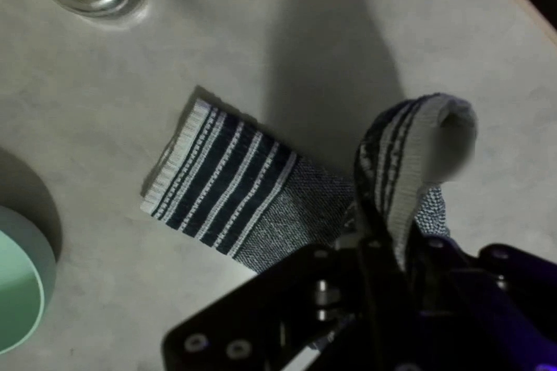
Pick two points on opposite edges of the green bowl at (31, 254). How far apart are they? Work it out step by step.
Real size: about 12.2 cm
Edge pixels: (18, 214), (18, 345)
Size in the image = 345 - 214 = 131 px
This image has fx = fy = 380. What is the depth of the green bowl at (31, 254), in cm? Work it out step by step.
Distance from the camera = focal length * real size / size in the image = 380 * 12.2 / 131 = 35.4 cm
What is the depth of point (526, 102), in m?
0.406
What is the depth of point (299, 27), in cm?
36.3
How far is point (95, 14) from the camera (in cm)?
32.2
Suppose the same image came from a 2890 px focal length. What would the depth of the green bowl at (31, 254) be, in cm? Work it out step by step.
Distance from the camera = focal length * real size / size in the image = 2890 * 12.2 / 131 = 269.1 cm
